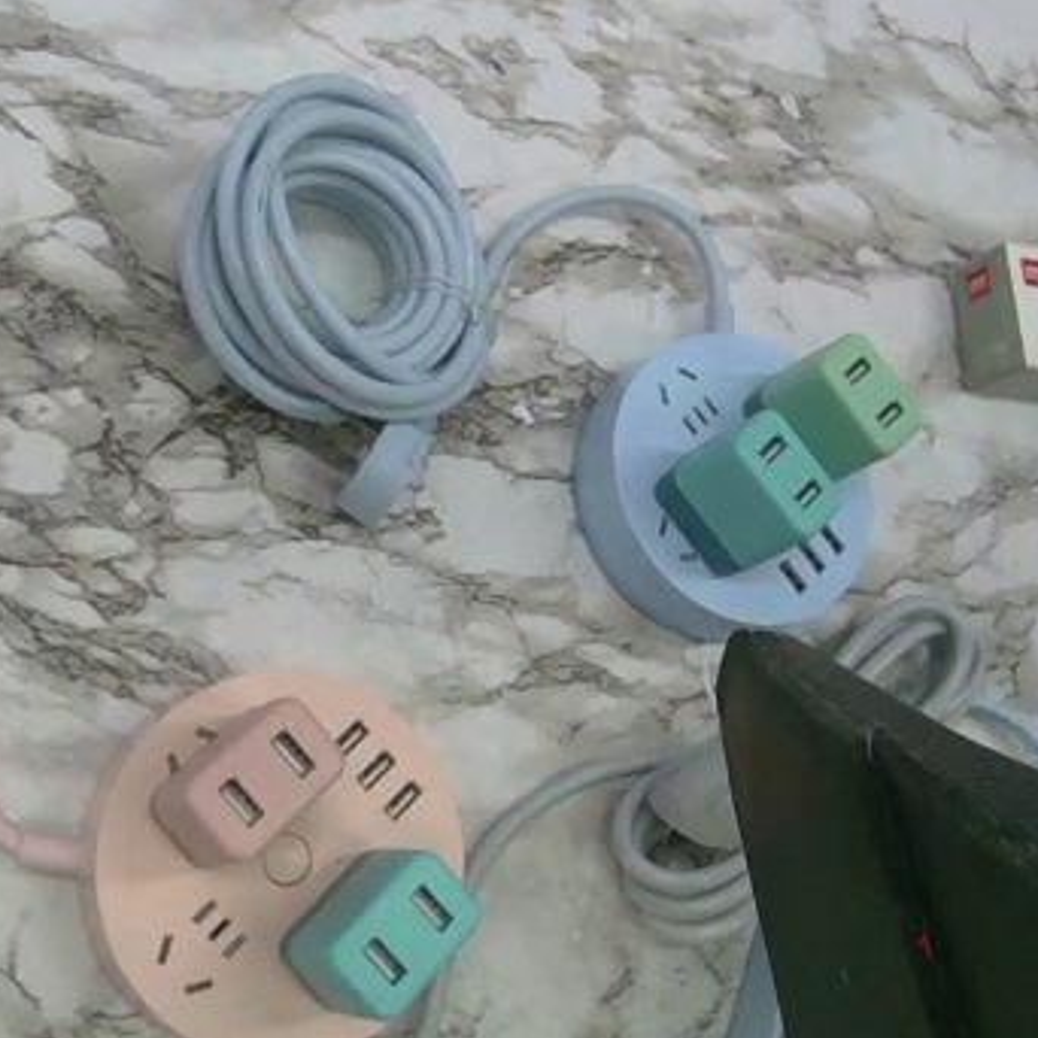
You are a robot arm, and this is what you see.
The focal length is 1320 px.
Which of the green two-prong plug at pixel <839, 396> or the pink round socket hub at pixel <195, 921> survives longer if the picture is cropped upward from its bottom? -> the green two-prong plug
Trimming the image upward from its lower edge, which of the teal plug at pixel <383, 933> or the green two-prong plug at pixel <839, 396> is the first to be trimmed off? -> the teal plug
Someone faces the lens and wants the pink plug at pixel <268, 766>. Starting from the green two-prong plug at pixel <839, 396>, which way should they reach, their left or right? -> right
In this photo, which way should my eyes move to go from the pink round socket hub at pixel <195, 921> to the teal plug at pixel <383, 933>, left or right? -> right
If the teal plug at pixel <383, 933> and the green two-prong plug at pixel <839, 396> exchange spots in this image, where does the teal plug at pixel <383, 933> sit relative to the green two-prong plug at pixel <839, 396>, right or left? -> right
